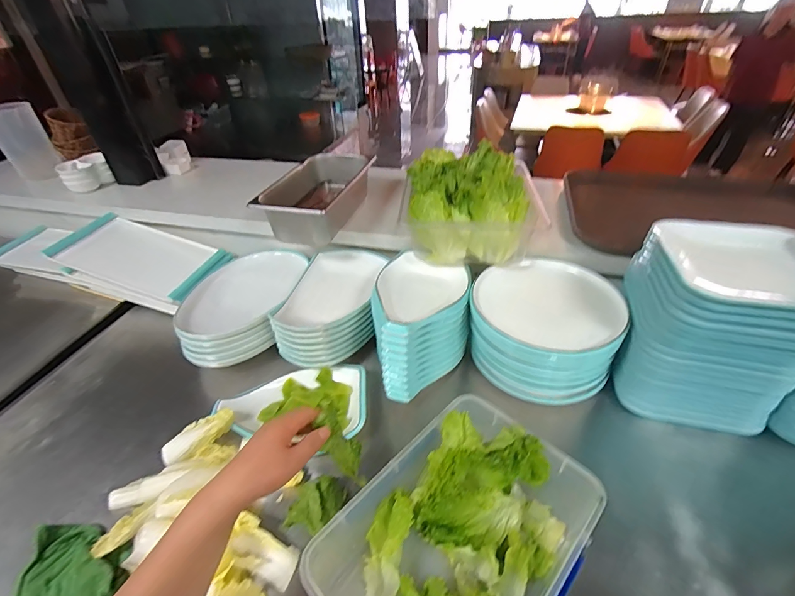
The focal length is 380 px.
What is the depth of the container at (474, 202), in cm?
79.6
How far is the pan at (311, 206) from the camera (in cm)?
89.1
